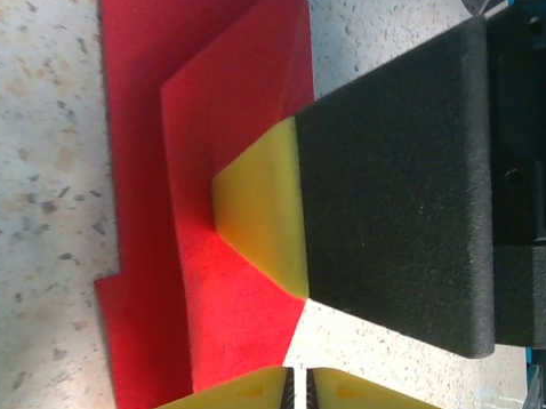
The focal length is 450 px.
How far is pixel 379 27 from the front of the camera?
0.235 meters

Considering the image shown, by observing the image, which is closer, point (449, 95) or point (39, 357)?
point (449, 95)

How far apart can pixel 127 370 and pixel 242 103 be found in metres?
0.089

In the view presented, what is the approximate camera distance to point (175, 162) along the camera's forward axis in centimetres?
12.6

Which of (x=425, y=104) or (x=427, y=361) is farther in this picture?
(x=427, y=361)

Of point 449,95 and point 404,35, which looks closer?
point 449,95

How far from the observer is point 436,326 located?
0.257ft

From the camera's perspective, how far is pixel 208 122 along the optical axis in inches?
5.41

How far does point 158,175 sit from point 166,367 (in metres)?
0.052

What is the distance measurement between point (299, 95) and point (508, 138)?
102 mm

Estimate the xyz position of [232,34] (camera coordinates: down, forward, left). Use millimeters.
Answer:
(-55, 147, 13)

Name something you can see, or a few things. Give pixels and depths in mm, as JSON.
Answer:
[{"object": "red paper", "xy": [227, 123], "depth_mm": 144}]

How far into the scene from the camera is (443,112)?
0.241 ft

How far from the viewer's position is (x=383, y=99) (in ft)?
0.255

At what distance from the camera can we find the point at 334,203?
3.33 inches

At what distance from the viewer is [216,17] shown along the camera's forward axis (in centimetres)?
14.3

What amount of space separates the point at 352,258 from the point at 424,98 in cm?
3.2

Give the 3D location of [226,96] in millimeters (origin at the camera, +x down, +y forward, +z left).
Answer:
(-34, 144, 15)
